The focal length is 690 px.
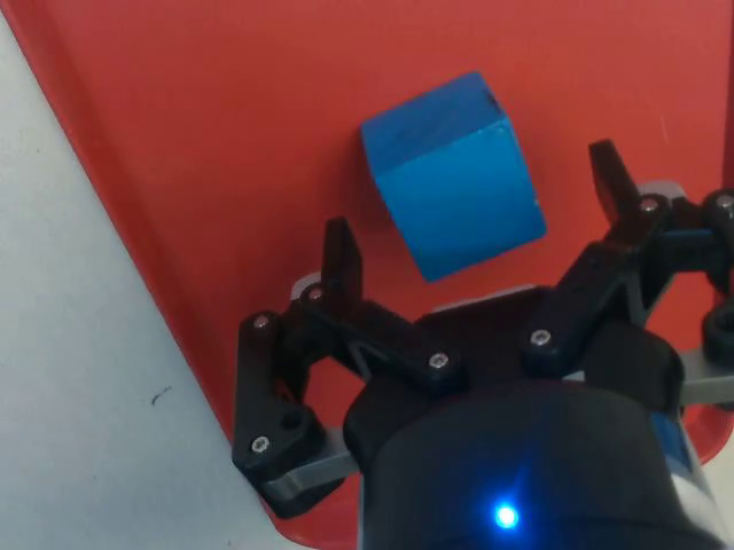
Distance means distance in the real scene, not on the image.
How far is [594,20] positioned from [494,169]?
0.075 m

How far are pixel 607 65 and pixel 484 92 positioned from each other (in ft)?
0.192

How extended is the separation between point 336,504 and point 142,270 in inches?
7.43

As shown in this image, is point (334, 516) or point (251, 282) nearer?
point (251, 282)

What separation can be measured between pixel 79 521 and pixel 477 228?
0.973 ft

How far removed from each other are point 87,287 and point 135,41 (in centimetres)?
11.3

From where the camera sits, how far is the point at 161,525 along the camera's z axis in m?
0.405

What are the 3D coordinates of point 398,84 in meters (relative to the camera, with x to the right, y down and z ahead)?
(0.011, -0.077, 0.263)

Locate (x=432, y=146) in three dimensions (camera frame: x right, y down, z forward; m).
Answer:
(0.021, -0.046, 0.229)

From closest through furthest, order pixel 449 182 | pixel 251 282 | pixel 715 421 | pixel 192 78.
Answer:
pixel 449 182
pixel 192 78
pixel 251 282
pixel 715 421

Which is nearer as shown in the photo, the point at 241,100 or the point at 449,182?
the point at 449,182

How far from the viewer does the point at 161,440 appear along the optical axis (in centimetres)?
36.4

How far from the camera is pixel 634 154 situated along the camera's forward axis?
290 mm

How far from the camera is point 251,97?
0.261 metres

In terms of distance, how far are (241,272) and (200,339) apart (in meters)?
0.041

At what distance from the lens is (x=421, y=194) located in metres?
0.236

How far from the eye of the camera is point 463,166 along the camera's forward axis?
23.0cm

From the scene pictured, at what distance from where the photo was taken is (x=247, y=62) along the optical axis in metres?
0.254

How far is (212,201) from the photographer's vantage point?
0.934ft

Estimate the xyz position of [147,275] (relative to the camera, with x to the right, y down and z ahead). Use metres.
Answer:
(-0.091, -0.005, 0.288)

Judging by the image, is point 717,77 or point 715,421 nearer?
point 717,77

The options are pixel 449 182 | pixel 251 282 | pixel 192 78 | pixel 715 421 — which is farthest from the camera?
pixel 715 421

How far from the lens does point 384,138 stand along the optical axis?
0.250 meters
